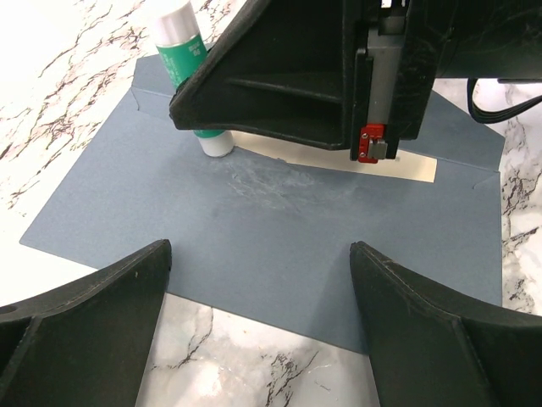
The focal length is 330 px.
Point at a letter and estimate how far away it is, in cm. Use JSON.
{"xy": [415, 168], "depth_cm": 17.5}
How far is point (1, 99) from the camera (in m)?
0.202
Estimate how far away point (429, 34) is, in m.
0.080
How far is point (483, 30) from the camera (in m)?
0.085
